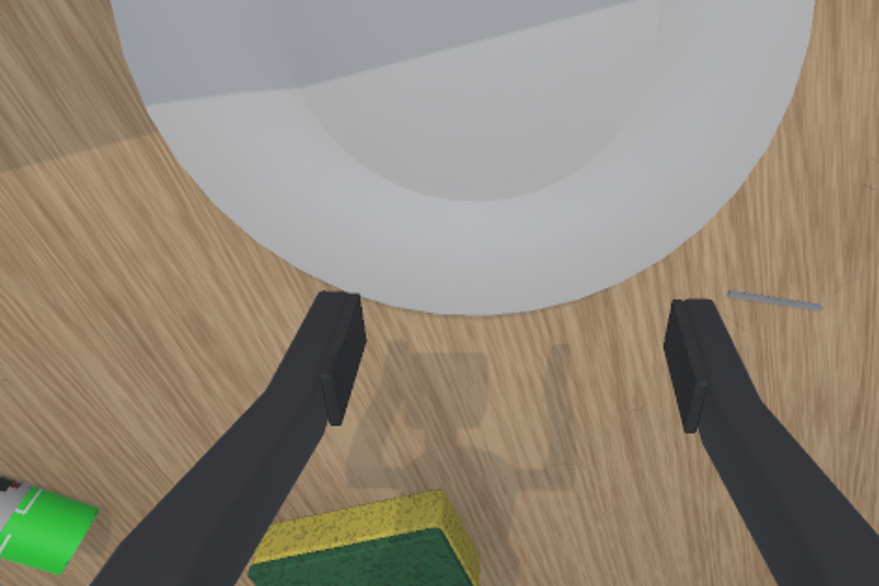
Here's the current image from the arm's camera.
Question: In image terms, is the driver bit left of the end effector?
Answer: No.

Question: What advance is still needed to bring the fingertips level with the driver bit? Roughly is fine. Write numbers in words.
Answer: Twelve centimetres.

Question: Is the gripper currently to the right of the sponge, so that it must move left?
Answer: Yes.

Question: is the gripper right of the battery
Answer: Yes.

